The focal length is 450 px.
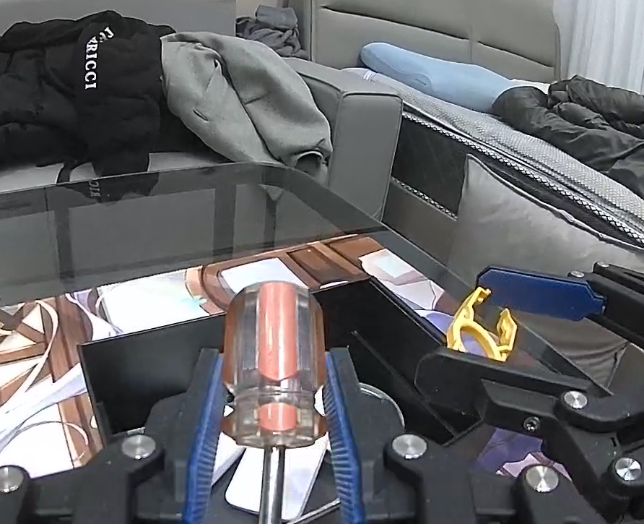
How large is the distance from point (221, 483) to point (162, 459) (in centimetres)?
15.5

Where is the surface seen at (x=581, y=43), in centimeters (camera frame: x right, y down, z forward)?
(156.1, -124.0, 204.6)

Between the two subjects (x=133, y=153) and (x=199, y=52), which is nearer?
(x=133, y=153)

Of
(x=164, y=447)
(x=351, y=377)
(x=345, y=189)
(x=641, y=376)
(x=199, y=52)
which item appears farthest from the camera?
(x=345, y=189)

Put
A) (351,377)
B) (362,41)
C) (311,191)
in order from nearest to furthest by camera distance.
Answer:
(351,377) → (311,191) → (362,41)

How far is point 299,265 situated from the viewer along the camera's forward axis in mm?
413

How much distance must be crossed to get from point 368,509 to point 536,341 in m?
0.35

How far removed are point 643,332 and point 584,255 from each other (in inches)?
22.80

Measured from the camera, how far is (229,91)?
2.887 ft

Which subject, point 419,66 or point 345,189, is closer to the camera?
point 345,189

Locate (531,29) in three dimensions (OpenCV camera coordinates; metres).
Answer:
(1.211, -1.272, 2.039)

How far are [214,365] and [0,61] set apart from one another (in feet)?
3.50

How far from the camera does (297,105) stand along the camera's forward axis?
0.92 meters

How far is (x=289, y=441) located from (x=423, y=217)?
109.3 cm

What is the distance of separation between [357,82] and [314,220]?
65.8cm

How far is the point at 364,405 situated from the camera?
97 mm

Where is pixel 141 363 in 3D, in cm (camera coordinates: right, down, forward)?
(-8.8, 5.1, 20.4)

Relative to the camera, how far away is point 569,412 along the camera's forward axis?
10.0 centimetres

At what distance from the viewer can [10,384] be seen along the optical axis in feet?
0.74

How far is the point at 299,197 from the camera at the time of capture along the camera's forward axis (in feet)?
1.85

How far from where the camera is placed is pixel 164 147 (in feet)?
2.75

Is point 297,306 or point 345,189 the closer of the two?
point 297,306

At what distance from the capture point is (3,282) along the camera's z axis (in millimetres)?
312
